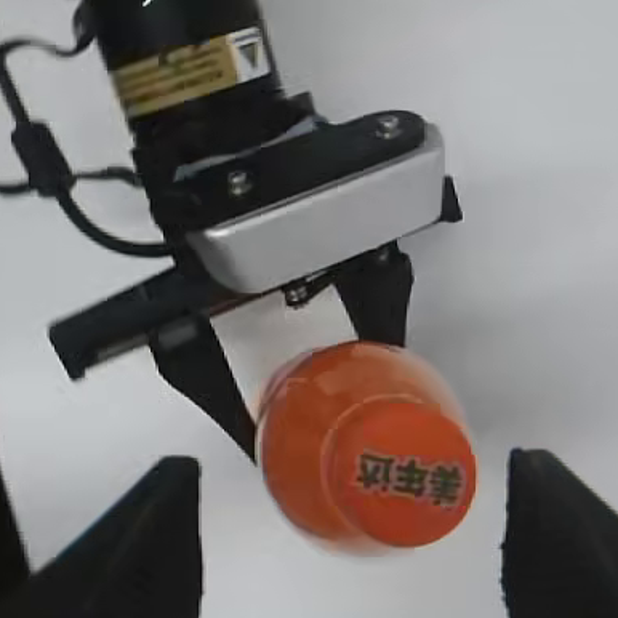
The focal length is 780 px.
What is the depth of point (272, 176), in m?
0.21
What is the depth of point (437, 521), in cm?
15.8
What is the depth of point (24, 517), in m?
0.38
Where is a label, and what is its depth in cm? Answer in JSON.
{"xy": [183, 74], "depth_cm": 25.0}
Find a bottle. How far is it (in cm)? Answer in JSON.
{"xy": [365, 457], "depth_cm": 15.8}
